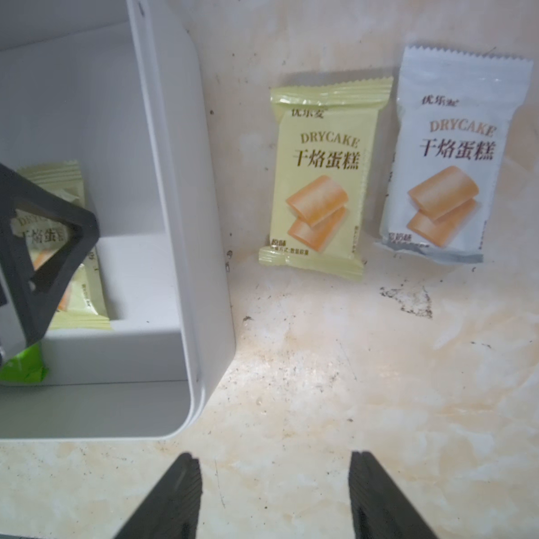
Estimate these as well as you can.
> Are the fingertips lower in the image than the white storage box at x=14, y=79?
yes
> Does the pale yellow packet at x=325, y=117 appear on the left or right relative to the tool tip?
right
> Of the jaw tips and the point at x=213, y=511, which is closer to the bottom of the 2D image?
the point at x=213, y=511
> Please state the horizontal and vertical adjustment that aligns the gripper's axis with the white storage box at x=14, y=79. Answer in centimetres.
14.3 left, 10.6 up
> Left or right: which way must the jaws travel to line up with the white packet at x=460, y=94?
right
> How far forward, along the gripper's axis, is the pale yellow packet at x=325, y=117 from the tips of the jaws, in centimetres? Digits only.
9.3
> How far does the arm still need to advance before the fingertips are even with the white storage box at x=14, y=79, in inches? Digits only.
5.0
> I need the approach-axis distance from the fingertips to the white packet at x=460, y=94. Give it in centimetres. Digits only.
9.1
